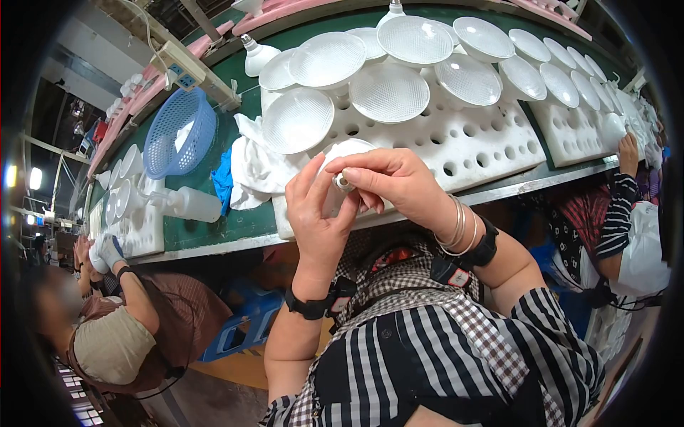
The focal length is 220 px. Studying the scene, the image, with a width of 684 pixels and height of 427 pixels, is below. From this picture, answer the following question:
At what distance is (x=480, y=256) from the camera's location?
0.736 ft

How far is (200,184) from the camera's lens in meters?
0.461

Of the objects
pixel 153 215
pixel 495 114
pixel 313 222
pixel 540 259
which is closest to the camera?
pixel 313 222

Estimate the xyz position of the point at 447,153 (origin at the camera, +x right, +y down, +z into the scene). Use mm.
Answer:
(180, -101, 333)

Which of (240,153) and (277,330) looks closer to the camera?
(277,330)

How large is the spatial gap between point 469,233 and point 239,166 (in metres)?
0.368

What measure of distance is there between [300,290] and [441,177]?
274 mm

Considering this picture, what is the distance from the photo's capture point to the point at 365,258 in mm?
611

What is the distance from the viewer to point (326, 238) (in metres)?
0.248

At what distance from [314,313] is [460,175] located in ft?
1.027

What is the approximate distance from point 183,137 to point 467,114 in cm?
68.9

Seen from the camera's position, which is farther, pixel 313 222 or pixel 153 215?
pixel 153 215

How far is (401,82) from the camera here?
281mm

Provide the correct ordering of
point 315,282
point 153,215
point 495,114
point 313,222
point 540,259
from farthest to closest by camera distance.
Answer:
point 540,259 → point 153,215 → point 495,114 → point 315,282 → point 313,222

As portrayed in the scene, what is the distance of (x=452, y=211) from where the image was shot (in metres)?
0.207

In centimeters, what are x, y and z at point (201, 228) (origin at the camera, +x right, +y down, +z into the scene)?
(-34.0, 3.9, 45.0)

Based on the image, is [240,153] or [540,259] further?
[540,259]

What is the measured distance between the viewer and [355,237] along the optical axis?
2.229 feet

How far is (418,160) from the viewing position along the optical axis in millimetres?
206

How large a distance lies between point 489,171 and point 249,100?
0.561m

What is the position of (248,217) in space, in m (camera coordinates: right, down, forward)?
(-0.194, 0.009, 0.424)

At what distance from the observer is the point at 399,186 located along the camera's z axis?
19.5 cm

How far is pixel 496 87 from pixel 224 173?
0.551 meters
